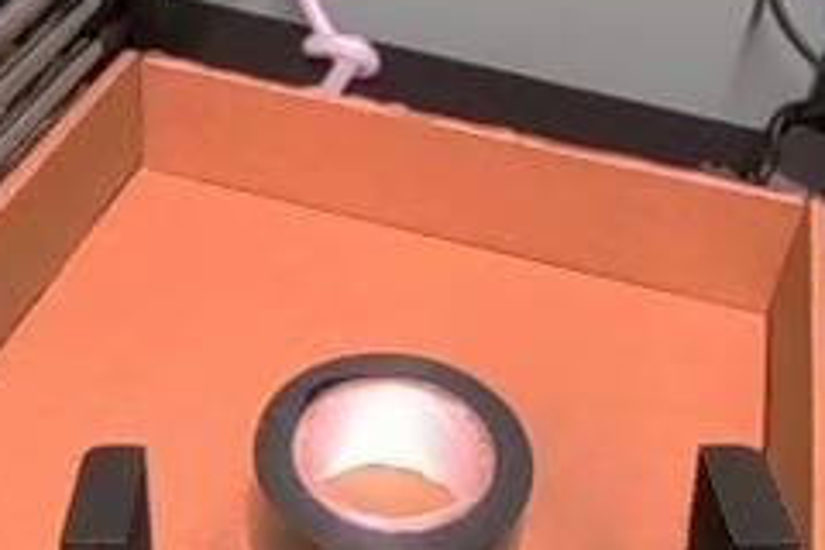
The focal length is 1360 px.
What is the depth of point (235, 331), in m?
0.351
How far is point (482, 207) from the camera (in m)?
0.383
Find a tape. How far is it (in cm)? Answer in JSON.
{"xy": [393, 472], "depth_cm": 31.3}
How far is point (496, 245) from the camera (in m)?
0.387
